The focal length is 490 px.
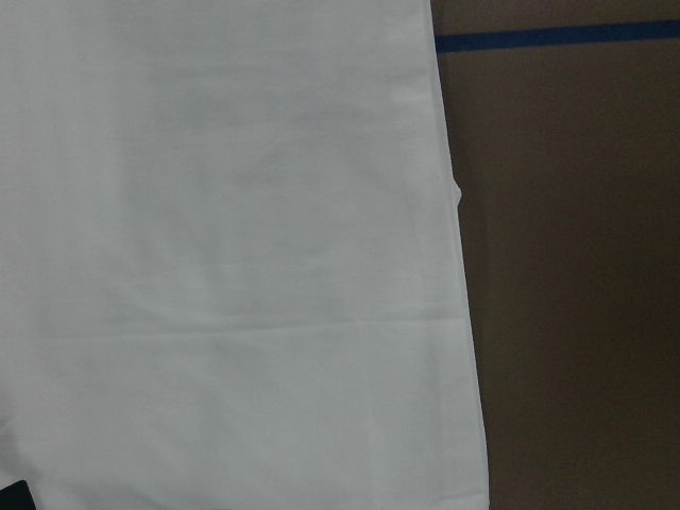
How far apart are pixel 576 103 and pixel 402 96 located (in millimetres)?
100

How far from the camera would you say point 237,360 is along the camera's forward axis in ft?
1.002

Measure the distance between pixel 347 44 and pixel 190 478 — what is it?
0.934 ft

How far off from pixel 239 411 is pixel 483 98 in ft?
0.789

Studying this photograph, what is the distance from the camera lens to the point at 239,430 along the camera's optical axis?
0.306 meters

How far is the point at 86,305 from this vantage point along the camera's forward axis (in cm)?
31.4

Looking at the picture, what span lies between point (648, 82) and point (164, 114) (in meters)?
0.285

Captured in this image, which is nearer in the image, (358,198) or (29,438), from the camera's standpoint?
(358,198)

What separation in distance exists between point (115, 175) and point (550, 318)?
28.0cm

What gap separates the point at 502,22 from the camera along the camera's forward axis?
285 millimetres

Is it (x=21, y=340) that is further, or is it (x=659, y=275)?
(x=21, y=340)

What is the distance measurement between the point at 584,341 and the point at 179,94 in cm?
28.5

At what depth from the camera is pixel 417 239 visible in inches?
11.47

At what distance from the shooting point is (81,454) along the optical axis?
31.7cm

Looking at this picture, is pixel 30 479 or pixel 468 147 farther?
pixel 30 479

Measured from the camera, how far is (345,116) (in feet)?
0.961

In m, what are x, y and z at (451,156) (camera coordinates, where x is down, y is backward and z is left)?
(-0.057, -0.291, -0.065)

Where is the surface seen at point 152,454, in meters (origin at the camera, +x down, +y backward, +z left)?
(0.128, -0.312, 0.120)

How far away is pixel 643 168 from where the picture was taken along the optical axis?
281 millimetres

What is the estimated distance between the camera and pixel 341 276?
297mm

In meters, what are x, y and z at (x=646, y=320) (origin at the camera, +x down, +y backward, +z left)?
(0.039, -0.284, -0.177)
